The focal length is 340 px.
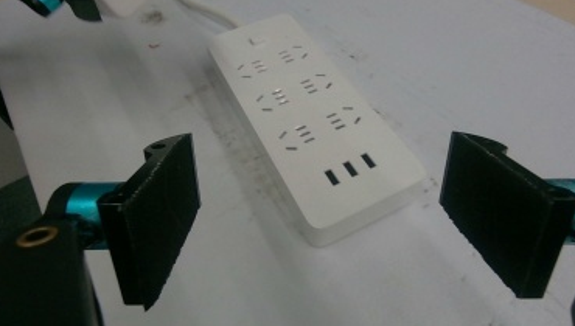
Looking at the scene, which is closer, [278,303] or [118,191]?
[118,191]

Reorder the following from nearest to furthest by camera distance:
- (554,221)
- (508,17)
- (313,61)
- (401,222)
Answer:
(554,221) → (401,222) → (313,61) → (508,17)

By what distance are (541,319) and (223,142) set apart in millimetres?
242

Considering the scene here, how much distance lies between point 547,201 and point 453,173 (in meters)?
0.035

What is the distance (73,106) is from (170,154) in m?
0.279

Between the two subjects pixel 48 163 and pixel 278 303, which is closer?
pixel 278 303

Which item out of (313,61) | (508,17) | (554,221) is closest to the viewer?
(554,221)

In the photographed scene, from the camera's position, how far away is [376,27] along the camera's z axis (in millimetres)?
356

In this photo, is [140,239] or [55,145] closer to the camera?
[140,239]

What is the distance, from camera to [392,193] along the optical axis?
0.679 ft

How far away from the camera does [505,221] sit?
8.3cm

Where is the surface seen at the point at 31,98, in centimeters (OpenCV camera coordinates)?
(-24.3, -6.1, 32.6)

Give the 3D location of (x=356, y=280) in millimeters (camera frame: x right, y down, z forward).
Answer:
(43, 73, 207)

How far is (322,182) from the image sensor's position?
215 millimetres

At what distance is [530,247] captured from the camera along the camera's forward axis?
7.6 cm

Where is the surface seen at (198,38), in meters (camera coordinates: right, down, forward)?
(-0.095, -0.133, 0.363)

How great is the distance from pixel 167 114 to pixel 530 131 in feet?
0.992

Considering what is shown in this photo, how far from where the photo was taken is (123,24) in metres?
0.389

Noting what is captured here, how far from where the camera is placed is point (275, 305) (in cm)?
20.2

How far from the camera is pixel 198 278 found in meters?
0.214

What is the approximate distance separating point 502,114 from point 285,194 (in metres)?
0.195

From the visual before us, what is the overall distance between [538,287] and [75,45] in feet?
1.443

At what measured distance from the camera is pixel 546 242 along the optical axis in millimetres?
73
